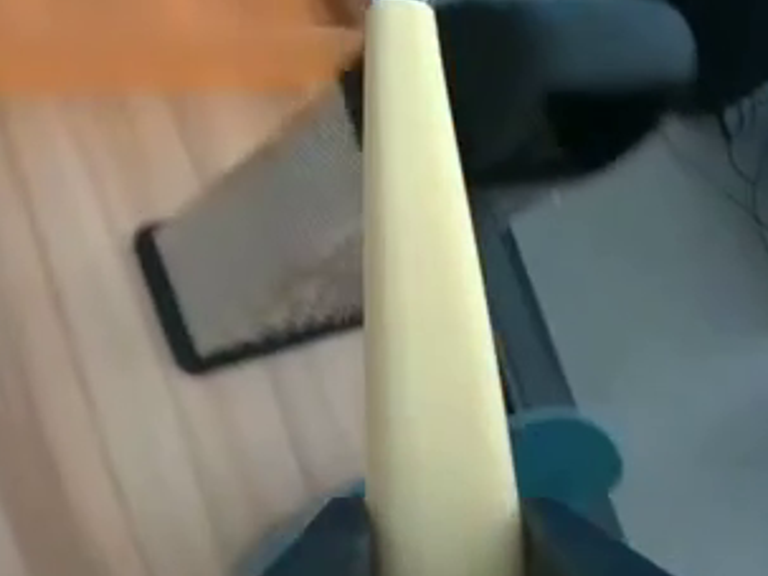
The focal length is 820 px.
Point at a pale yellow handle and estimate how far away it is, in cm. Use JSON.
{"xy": [444, 508], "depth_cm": 10.0}
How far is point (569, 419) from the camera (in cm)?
38.1
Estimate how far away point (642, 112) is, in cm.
28.6
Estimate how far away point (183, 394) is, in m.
0.41
